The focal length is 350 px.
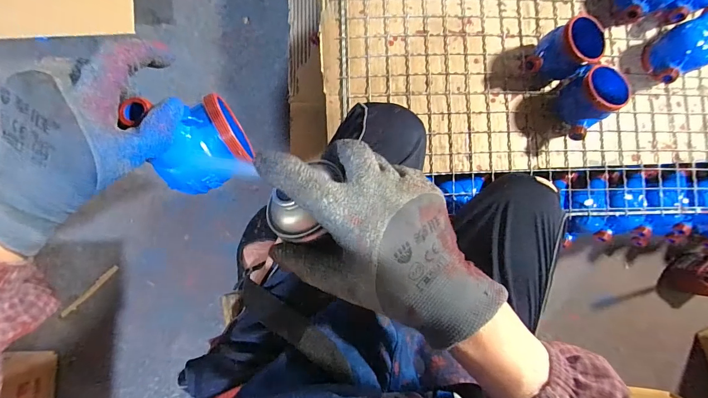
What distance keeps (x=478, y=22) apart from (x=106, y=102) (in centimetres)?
61.7

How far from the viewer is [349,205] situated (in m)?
0.202

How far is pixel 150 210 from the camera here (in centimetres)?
72.4

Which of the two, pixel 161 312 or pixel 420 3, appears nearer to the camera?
pixel 420 3

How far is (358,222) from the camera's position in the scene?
199mm

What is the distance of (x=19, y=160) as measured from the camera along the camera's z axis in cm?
21.9

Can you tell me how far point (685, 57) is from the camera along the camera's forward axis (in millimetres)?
592

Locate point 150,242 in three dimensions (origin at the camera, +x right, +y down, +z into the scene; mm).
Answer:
(-422, 90, 719)

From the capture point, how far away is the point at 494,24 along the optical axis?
63.1 cm

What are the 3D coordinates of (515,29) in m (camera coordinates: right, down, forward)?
(0.297, -0.311, 0.637)

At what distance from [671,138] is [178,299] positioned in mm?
1020

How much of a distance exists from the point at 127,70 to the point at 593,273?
968 mm

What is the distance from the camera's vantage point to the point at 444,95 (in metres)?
0.609

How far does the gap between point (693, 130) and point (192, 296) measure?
1049 millimetres

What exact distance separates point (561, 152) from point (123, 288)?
35.08 inches

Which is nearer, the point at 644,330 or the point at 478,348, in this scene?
the point at 478,348

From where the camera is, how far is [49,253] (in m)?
0.699

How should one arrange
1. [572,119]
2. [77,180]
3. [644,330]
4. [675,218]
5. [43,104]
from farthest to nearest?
[644,330] > [675,218] > [572,119] > [77,180] > [43,104]

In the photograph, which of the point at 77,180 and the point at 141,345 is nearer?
the point at 77,180

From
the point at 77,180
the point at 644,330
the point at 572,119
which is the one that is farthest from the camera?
the point at 644,330

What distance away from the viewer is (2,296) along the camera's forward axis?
8.99 inches

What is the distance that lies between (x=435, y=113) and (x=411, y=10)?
19.3 centimetres

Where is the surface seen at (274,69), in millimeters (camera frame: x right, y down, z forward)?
(-181, -293, 782)
